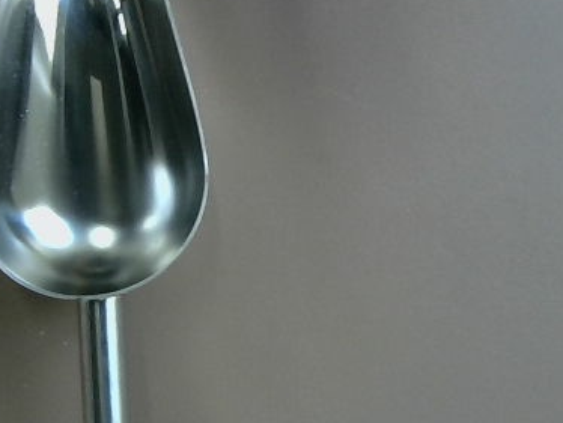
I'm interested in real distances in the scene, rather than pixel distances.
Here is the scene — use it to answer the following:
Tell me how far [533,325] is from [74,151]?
22.2cm

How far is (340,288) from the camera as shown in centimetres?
32.2

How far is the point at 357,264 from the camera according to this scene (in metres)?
0.322

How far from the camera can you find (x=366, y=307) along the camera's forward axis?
323 millimetres

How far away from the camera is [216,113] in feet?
1.029

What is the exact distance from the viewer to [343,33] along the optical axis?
1.028 feet

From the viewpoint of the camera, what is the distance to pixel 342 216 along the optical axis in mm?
320

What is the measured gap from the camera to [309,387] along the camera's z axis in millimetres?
325

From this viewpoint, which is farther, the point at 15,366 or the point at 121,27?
the point at 15,366

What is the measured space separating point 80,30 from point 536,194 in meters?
0.215

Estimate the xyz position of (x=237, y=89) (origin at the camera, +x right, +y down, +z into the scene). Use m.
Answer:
(-0.020, -0.055, 0.313)

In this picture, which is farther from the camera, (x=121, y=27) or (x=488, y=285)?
(x=488, y=285)

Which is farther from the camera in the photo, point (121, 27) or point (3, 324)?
point (3, 324)

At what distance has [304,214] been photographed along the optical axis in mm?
319

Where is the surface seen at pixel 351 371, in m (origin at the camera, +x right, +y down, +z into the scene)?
(0.033, 0.075, 0.325)

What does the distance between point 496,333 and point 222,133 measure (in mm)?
158

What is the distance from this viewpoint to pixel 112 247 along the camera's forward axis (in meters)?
0.289

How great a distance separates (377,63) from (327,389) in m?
0.151

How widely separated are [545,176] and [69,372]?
0.778ft

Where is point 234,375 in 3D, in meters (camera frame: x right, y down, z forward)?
(-0.022, 0.077, 0.323)

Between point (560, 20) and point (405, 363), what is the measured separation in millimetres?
171
